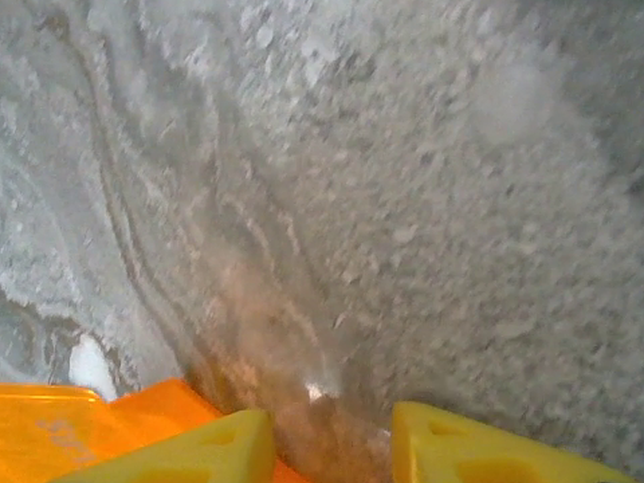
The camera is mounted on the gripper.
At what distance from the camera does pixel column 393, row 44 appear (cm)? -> about 9 cm
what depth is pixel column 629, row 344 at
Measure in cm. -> about 7 cm
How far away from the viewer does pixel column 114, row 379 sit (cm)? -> about 14 cm
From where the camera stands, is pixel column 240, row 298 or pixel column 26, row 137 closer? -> pixel column 240, row 298
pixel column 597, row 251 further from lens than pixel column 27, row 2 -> no
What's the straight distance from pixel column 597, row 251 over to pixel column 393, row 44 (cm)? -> about 4 cm
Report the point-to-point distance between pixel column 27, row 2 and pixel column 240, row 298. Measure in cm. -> about 10 cm
